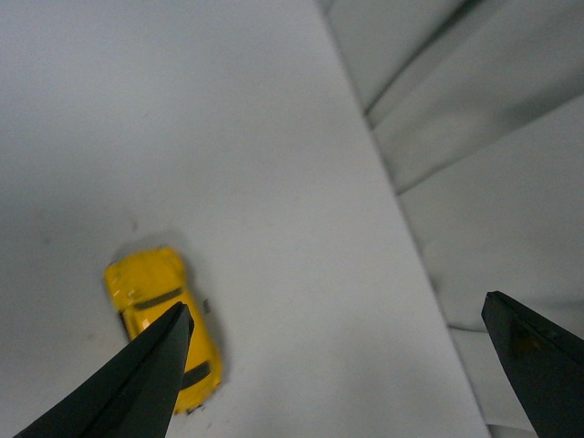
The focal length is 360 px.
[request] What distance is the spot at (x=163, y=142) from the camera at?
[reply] 29.7 cm
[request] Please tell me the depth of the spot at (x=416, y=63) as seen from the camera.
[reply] 33.2 cm
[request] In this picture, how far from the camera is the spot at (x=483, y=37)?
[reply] 25.2 cm
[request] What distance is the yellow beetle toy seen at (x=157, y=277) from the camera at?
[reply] 22.5 cm
